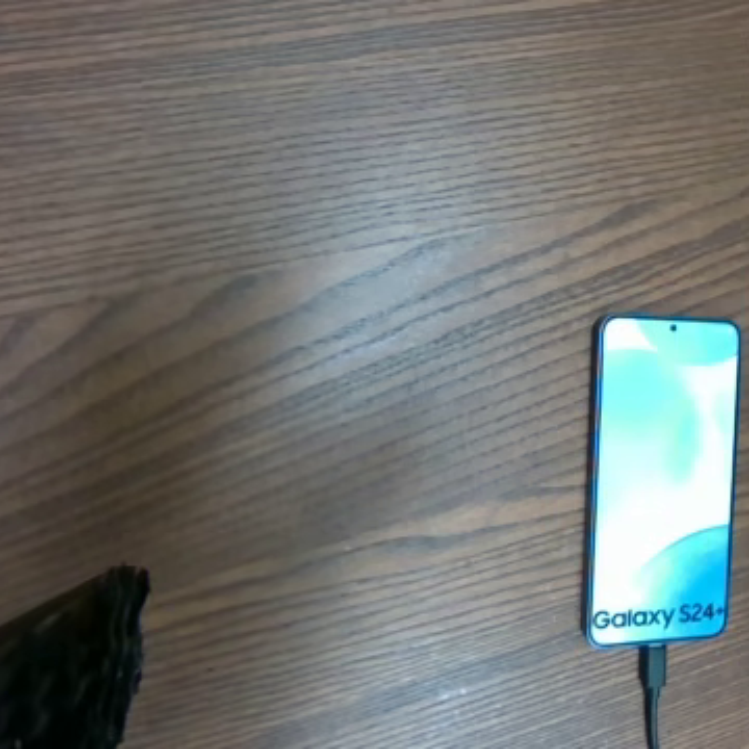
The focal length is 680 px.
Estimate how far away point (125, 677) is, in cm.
9.3
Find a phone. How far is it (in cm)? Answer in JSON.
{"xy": [666, 356], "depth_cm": 32.1}
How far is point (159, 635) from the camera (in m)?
0.28
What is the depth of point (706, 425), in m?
0.33
